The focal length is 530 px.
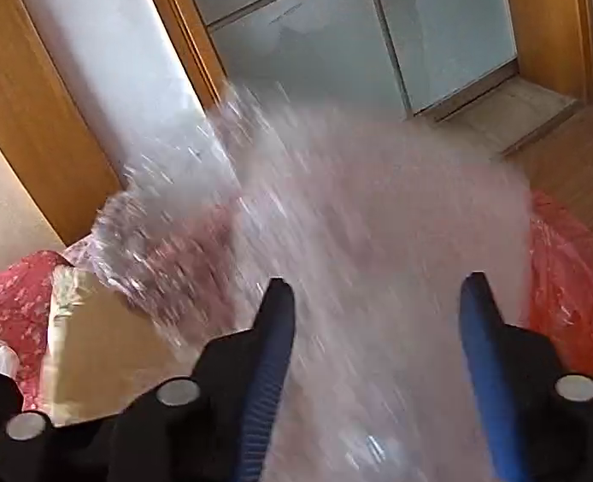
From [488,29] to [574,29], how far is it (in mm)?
294

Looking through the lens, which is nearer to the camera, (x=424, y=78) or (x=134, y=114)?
(x=134, y=114)

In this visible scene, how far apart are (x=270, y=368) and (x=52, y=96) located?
83.7 cm

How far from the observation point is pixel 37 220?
2.971ft

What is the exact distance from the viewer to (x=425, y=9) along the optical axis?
4.335ft

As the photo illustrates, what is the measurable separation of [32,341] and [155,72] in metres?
0.649

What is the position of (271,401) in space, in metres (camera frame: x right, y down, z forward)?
(-0.005, 0.031, 0.099)

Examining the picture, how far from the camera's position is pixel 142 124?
0.899 m

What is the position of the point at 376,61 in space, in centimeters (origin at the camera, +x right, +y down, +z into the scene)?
(21.1, -48.2, 135.7)

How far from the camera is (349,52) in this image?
1312mm

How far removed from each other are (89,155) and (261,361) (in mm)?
864

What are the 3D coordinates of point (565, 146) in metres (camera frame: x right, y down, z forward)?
(0.709, -0.238, 1.253)

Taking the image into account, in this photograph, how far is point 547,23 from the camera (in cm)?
128.7

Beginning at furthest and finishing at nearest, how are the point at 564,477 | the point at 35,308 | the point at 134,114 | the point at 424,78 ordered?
the point at 424,78, the point at 134,114, the point at 35,308, the point at 564,477

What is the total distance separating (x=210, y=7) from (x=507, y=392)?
47.35 inches

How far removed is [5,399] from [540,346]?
0.514 feet

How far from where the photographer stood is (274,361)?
0.104 m

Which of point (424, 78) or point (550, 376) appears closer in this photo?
point (550, 376)

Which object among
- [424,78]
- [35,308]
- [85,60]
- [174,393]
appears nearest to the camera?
[174,393]

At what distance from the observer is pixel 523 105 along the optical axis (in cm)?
143.3

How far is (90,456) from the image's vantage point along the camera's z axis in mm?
80

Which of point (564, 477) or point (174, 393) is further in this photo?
point (174, 393)

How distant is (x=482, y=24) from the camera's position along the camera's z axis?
141.4cm
